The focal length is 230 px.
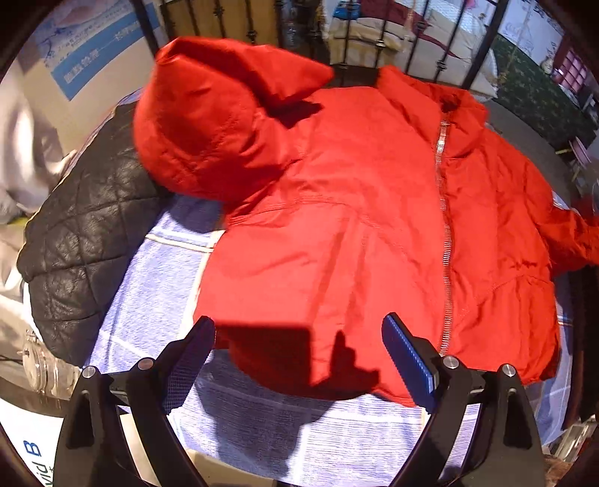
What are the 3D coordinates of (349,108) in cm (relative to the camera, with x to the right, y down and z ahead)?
(8.0, -22.4, 30.5)

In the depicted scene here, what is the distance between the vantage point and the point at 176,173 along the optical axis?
0.175 meters

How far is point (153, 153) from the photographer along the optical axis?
0.524 ft

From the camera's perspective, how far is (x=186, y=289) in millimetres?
255

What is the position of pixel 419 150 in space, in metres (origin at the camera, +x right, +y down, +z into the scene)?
(0.182, -0.152, 0.289)

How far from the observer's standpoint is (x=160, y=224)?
281 mm

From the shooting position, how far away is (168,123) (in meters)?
0.132

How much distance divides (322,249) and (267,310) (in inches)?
2.81

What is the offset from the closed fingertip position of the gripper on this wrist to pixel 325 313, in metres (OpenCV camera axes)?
(0.022, 0.017, 0.057)

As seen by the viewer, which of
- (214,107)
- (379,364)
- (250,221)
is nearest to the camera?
(214,107)

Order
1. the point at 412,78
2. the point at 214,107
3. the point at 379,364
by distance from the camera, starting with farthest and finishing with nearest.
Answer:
the point at 412,78, the point at 379,364, the point at 214,107

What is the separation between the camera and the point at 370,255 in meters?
0.215

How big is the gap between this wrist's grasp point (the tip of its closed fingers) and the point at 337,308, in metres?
0.070

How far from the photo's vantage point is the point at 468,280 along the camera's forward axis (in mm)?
229

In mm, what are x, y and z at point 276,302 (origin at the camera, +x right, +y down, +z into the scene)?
(-19, 45, 194)

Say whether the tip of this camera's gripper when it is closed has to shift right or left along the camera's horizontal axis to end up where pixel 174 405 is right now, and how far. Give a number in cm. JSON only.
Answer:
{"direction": "left", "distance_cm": 4.4}

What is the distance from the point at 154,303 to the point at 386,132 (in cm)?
39.6

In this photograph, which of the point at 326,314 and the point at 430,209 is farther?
the point at 430,209

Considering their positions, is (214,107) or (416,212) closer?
(214,107)

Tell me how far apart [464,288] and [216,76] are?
32.7cm

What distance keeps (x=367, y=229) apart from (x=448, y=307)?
5.15 inches

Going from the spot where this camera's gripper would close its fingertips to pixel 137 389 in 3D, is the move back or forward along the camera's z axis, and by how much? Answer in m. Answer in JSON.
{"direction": "back", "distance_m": 0.080}

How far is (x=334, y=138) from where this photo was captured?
0.900 ft

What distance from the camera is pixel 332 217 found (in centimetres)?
21.6

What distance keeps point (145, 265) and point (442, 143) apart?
0.492 m

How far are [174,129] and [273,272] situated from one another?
0.488 ft

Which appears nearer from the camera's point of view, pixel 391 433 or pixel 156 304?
pixel 391 433
